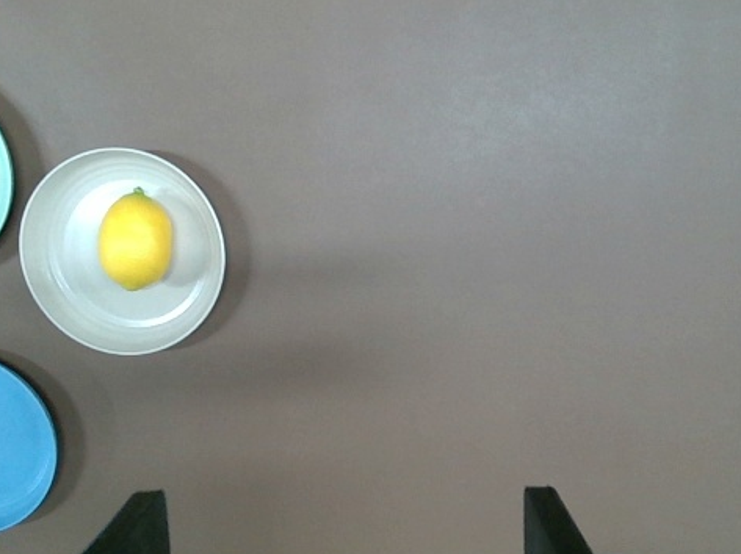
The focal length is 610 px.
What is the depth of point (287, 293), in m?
0.599
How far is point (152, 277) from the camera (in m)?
0.551
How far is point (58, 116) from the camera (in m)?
0.579
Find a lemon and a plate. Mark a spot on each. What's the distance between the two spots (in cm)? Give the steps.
Lemon: pixel (135, 233), depth ≈ 53.0 cm
Plate: pixel (104, 316), depth ≈ 60.3 cm
Gap in the image plane ≈ 9.9 cm
Depth gap = 60.3 − 53.0 = 7.3 cm
Total distance = √(gap in the image plane² + depth gap²) = √(9.9² + 7.3²) = 12.3 cm
